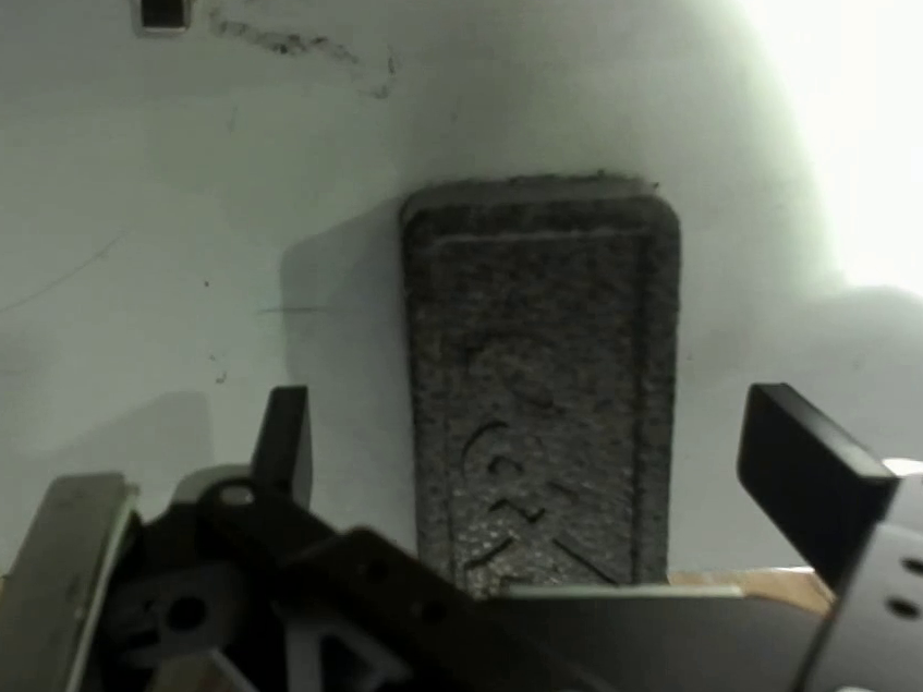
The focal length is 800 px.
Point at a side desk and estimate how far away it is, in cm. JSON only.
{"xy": [125, 189], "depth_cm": 17.9}
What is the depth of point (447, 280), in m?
0.144
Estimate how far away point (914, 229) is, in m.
0.164
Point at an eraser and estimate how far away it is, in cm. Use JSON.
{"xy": [541, 362], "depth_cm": 14.4}
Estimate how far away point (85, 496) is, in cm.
10.7
